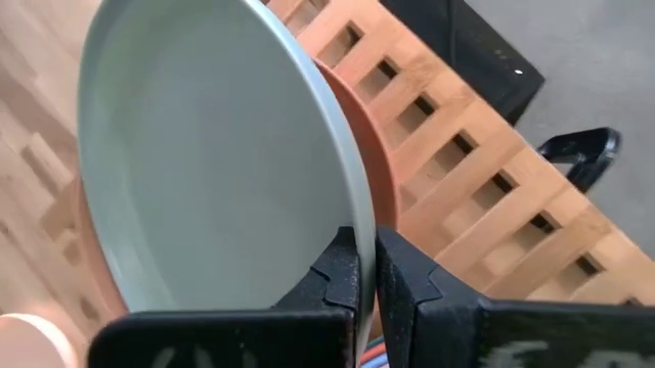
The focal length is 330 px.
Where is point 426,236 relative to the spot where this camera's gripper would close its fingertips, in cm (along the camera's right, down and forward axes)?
(3.7, 0.8, 6.3)

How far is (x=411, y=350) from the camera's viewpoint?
6.5 centimetres

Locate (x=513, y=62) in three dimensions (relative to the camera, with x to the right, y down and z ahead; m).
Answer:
(0.341, -0.232, 0.627)

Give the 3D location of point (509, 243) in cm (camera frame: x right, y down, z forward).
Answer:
(8.8, 3.0, 16.5)

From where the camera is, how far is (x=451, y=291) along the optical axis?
0.064m

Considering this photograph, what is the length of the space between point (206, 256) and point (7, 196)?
48.1 cm

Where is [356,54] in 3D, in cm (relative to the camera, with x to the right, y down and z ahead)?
(1.2, -6.9, 17.5)

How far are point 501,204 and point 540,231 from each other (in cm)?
2.4

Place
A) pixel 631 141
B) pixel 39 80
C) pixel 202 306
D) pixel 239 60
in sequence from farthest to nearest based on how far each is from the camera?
1. pixel 631 141
2. pixel 39 80
3. pixel 202 306
4. pixel 239 60

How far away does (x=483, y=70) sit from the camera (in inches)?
24.85

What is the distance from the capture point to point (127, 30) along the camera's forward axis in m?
0.150

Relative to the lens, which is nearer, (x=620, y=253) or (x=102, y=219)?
(x=620, y=253)

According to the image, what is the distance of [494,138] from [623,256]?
3.11 inches

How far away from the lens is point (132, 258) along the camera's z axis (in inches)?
7.68

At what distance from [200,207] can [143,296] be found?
7.1 cm

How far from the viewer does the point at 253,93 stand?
127mm

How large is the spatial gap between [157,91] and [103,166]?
64 millimetres

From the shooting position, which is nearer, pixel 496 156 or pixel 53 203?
pixel 496 156

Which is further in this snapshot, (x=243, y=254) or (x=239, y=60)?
(x=243, y=254)

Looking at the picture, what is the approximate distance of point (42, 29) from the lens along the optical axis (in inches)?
17.03

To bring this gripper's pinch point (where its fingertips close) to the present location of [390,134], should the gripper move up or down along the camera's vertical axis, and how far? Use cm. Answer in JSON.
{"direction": "up", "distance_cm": 4.5}

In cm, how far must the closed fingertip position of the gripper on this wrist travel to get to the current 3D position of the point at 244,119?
7.0

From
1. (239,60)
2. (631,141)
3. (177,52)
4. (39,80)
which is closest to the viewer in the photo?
(239,60)

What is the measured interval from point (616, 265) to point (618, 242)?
0.035 feet

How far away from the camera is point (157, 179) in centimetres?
18.3

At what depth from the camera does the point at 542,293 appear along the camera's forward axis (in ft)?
0.527

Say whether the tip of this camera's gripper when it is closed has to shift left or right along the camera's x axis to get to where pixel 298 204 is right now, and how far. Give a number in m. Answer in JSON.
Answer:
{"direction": "left", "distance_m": 0.024}
